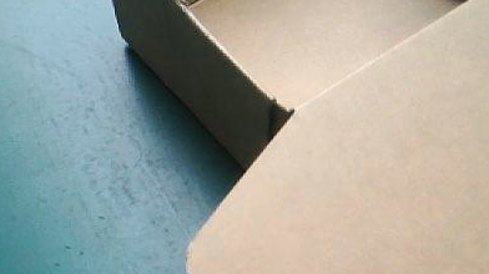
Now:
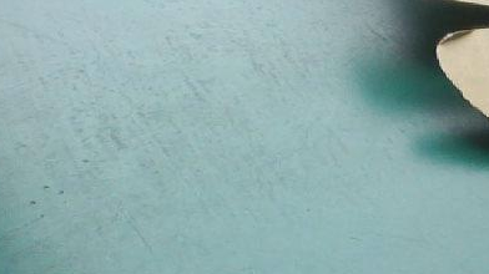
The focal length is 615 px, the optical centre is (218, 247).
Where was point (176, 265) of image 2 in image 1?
out of view
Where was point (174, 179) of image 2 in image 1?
[182, 238]
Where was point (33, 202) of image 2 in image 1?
[56, 264]
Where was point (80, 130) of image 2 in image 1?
[94, 181]
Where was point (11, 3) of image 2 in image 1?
[15, 20]
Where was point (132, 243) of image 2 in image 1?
out of view
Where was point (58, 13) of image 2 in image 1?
[62, 33]
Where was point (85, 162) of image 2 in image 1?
[101, 219]
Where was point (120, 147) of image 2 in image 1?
[132, 201]
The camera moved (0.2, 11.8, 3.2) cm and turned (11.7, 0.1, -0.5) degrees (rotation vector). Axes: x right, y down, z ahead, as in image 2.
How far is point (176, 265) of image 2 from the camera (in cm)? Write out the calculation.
Match in image 1: out of view, so can't triangulate
Depth ≈ 32.8 cm
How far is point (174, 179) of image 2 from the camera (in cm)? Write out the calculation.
Match in image 1: (182, 238)
Lens distortion: small
With the camera's turn undone = (182, 238) rotated by (-11.7, -0.1, 0.5) degrees = (180, 365)
Shift in y = 365 - 179 = 186 px
Pixels from centre = 365 - 247 = 118 px
Depth = (focal length * move down - pixels from centre * move ahead) / shift = (615 * 11.8 - 118 * 3.2) / 186 = (7257 - 377.6) / 186 = 6879.4 / 186 = 37.0 cm
